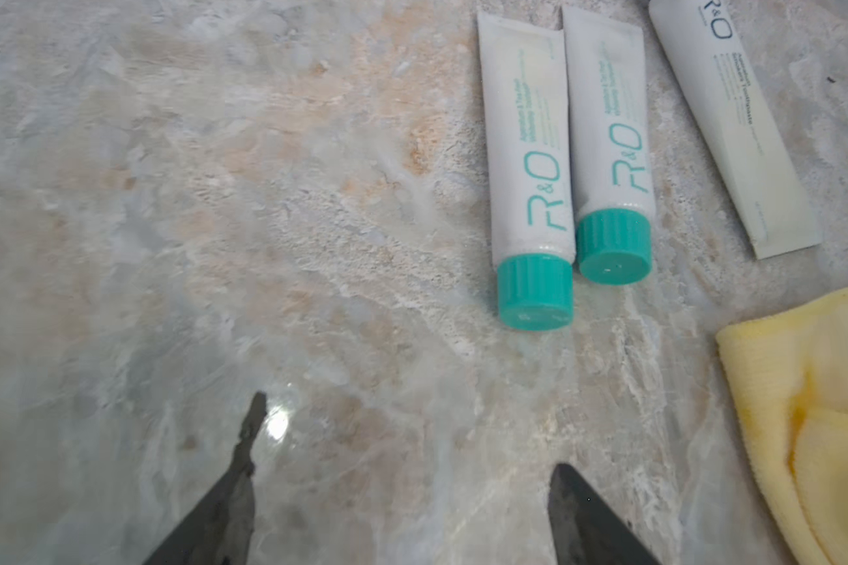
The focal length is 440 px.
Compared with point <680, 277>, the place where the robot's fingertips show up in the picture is lower.
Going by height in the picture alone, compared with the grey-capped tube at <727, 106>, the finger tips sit lower.
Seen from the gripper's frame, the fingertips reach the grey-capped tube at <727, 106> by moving 0.169 m right, 0.037 m up and 0.169 m forward.
